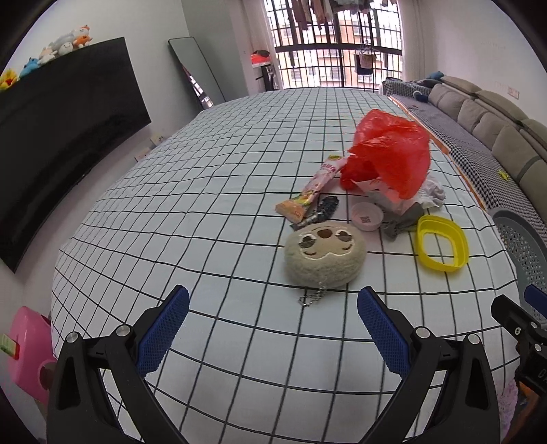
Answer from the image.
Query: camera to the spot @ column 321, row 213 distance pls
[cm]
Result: approx. 24.1 cm
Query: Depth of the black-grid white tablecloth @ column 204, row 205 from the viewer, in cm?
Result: approx. 31.0 cm
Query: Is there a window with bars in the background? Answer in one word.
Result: Yes
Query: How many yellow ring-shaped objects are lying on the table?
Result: There is one yellow ring-shaped object on the table.
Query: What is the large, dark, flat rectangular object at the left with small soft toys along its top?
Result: A television
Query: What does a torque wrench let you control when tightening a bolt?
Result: It lets you control how much torque is applied to the bolt.
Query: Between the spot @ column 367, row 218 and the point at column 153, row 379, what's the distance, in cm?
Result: approx. 29.9 cm
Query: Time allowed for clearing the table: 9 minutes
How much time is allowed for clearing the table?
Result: The time allowed for clearing the table is 9 minutes.
